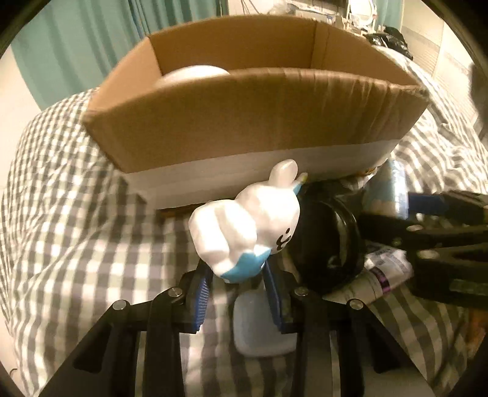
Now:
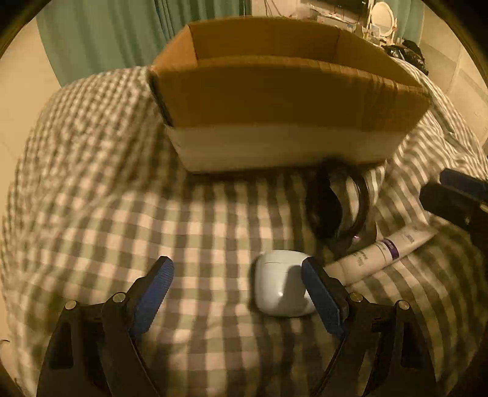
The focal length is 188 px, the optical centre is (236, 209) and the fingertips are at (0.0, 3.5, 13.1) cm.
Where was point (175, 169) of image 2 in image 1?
[143, 204]
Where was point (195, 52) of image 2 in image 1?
[158, 65]
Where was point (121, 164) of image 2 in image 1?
[92, 204]
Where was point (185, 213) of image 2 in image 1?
[158, 255]
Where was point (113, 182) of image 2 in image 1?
[86, 225]
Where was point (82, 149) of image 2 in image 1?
[56, 187]
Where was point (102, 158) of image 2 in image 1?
[74, 198]
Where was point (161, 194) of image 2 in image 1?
[131, 236]
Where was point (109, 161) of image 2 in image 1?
[81, 201]
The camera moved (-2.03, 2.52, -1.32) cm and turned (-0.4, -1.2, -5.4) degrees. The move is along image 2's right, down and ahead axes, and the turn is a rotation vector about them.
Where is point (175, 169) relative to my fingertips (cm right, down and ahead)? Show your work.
Same point in image 1: (143, 204)
Lens distortion: too large to triangulate
Estimated depth: about 16.6 cm
Right of the camera: about -5.7 cm
Down from the camera: about -3.7 cm
From the fingertips = (right, down, depth) - fingertips = (-5.7, -3.7, 16.6) - (0.0, 3.5, 13.1) = (-5.7, -7.2, 3.5) cm
Is that point where the fingertips would close? no
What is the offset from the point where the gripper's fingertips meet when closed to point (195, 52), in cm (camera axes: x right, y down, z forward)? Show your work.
Same point in image 1: (158, 65)
Lens distortion: too large to triangulate
Estimated depth: about 18.2 cm
Right of the camera: about -5.5 cm
Down from the camera: about -20.9 cm
From the fingertips = (right, down, depth) - fingertips = (-5.5, -20.9, 18.2) - (0.0, 3.5, 13.1) = (-5.5, -24.4, 5.1) cm
Is that point where the fingertips would close? no
